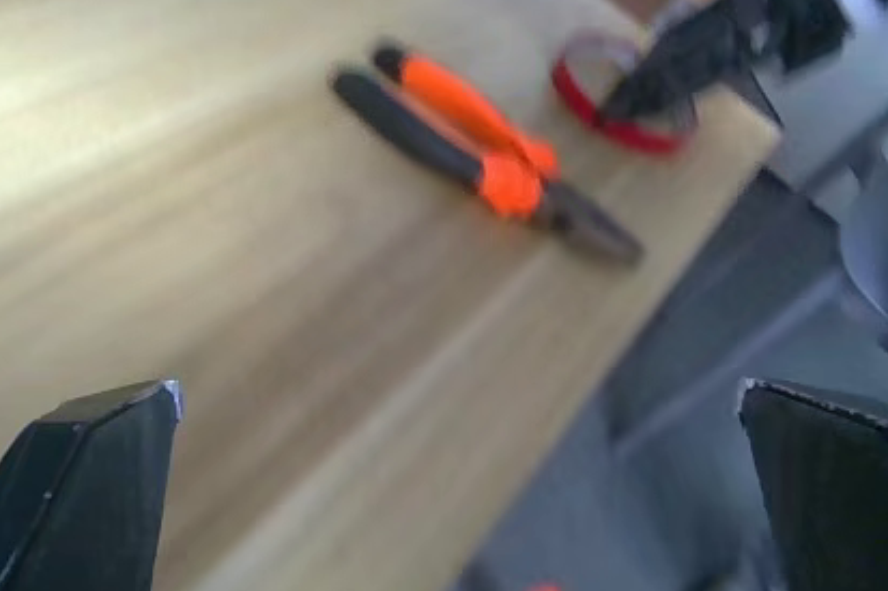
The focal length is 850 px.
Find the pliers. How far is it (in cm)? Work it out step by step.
Position in the image: (424, 108)
Edges: (380, 77), (634, 262)
Apparent size = sqrt((634 - 380)**2 + (262 - 77)**2) = 314 px
Physical size ~ 14.8 cm
Depth = focal length * physical size / apparent size = 850 * 14.8 / 314 = 40.1 cm
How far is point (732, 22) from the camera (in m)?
0.350
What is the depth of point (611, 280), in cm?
37.1
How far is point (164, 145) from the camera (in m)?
0.322
